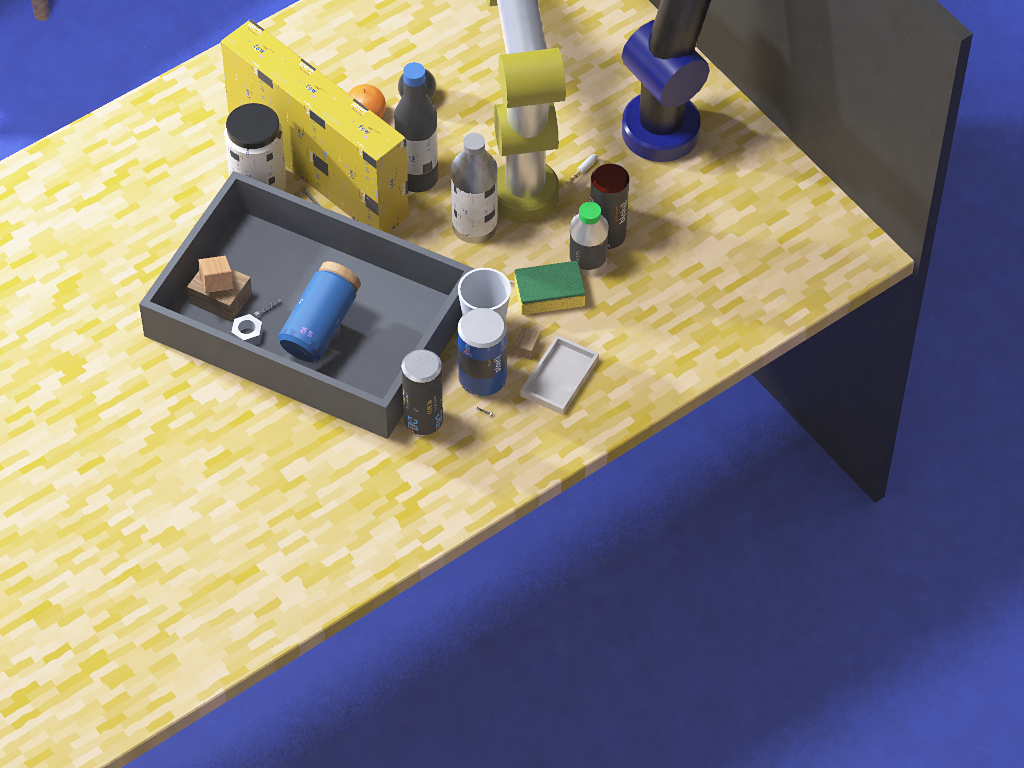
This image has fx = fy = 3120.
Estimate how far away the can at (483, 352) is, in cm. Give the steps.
Actual size ≈ 6.4 cm
Edges: (458, 352), (506, 352)
Size in the image = 506 - 458 = 48 px
Depth = focal length · actual size / size in the image = 3120 · 6.4 / 48 = 416.0 cm
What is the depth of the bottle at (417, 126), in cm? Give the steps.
Actual size ≈ 5.7 cm
Edges: (395, 127), (436, 126)
Size in the image = √((436 - 395)² + (127 - 126)²) = 41 px
Depth = focal length · actual size / size in the image = 3120 · 5.7 / 41 = 433.8 cm
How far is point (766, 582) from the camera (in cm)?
480.5
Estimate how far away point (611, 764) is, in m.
4.623
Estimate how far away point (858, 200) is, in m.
4.435
